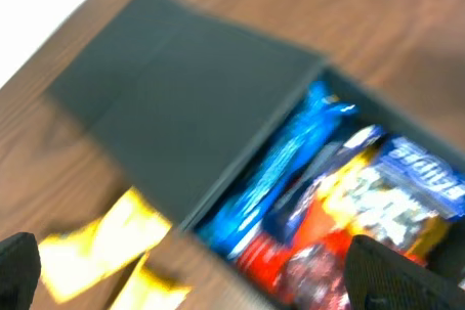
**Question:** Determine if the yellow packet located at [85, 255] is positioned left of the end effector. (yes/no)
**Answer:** Yes

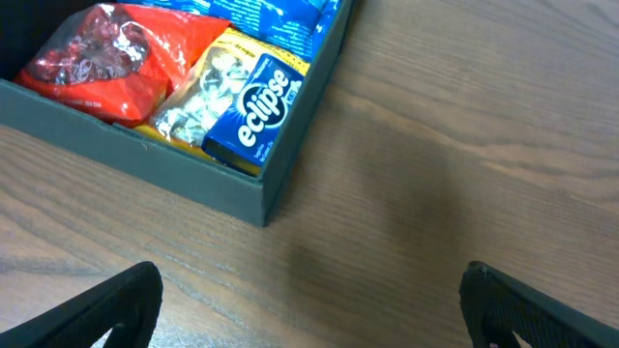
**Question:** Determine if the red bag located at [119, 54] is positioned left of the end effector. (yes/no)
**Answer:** Yes

